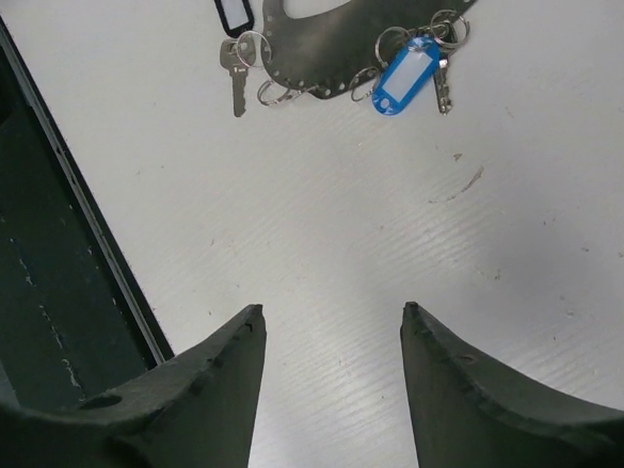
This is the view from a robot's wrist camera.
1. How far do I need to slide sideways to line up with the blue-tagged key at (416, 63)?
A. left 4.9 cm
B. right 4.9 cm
B
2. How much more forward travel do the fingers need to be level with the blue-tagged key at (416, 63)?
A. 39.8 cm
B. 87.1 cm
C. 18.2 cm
C
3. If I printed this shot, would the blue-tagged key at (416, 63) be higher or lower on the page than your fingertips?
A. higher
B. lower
A
